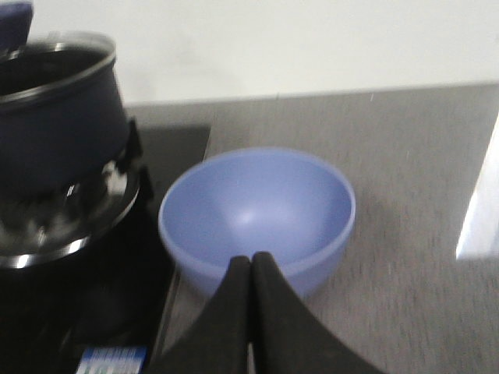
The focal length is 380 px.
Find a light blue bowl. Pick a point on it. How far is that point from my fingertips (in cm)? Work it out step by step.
Where the fingertips would meet: pixel (254, 282), depth ≈ 11.7 cm
Light blue bowl: pixel (279, 202), depth ≈ 37.3 cm
Ahead = object depth - fingertip depth = 37.3 - 11.7 = 25.6 cm
Right of the fingertips ≈ 2.6 cm
Down from the fingertips ≈ -0.9 cm
Distance = √(ahead² + right² + down²) = √(25.6² + 2.6² + (-0.9)²) = 25.7 cm
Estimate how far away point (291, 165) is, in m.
0.356
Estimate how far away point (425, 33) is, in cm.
58.2
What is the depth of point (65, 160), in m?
0.332
